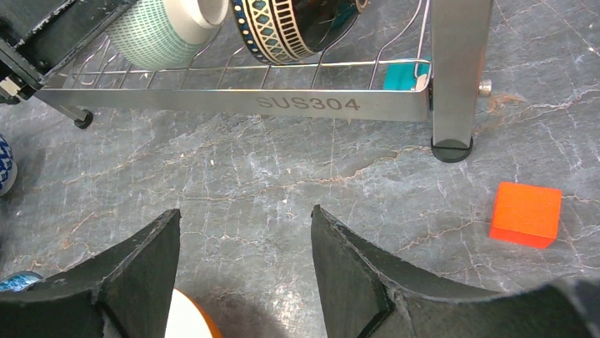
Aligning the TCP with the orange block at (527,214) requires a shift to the right.
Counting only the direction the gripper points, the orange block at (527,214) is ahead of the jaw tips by 1.5 cm.
